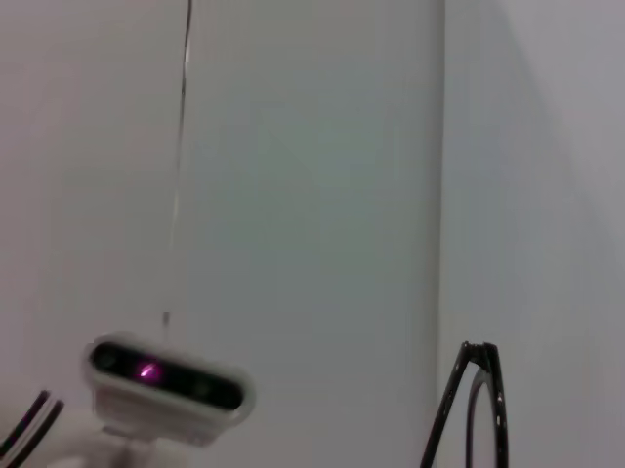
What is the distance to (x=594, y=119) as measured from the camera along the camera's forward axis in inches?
23.53

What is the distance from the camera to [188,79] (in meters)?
0.775

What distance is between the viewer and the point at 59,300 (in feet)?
2.296

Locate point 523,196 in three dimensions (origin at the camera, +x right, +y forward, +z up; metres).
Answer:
(0.239, 0.693, 0.046)

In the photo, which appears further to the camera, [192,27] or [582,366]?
[192,27]

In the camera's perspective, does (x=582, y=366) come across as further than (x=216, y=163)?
No

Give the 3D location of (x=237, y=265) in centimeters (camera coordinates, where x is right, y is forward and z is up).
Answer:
(-10.6, 77.2, -3.9)

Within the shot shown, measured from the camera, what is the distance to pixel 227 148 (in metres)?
0.781

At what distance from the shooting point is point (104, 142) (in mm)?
733

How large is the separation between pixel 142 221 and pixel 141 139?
0.340 ft

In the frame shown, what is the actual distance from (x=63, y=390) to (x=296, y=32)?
1.808 ft

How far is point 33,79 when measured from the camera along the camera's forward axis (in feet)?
2.340

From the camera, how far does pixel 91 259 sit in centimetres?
71.5

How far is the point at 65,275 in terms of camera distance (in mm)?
705

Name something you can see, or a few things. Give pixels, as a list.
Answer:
- glasses (499, 409)

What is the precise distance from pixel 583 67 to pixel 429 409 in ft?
1.596

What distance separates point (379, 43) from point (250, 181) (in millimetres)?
289
